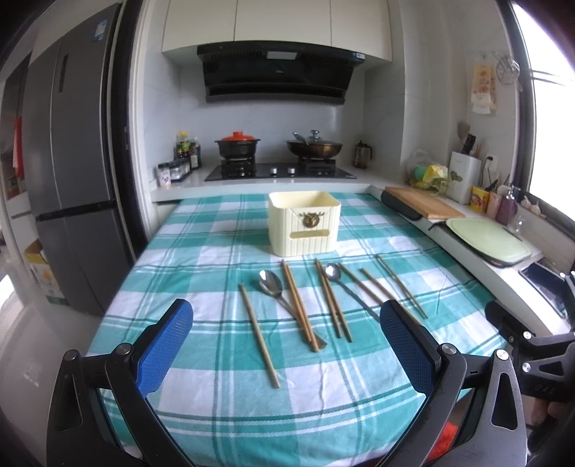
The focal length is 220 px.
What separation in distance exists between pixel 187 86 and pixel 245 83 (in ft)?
1.402

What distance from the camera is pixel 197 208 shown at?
0.818 metres

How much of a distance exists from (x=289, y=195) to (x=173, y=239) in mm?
363

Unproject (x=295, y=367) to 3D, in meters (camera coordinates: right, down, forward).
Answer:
(0.014, 0.184, 0.278)

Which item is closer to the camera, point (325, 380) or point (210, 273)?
point (325, 380)

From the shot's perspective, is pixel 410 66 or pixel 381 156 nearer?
pixel 410 66

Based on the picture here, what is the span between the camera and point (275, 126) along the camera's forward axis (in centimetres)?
134.3

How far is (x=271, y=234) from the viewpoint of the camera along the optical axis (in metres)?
0.550

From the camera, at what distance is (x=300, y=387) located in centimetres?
24.7

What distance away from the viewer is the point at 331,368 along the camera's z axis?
273 millimetres

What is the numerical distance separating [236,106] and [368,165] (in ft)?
3.189

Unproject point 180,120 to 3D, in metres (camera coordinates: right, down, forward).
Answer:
(-0.695, -0.771, 1.200)

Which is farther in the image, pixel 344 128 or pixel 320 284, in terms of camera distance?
pixel 344 128

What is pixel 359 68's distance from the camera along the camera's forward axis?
3.756ft

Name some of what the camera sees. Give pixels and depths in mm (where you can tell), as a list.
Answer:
- cream utensil box (304, 227): 509 mm
- teal checked tablecloth (201, 273): 466 mm
- stove (280, 171): 1153 mm
- fridge (68, 172)
- wooden board (424, 205): 695 mm

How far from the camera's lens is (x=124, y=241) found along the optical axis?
874 millimetres

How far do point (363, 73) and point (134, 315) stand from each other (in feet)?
5.918

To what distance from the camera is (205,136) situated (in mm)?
1294
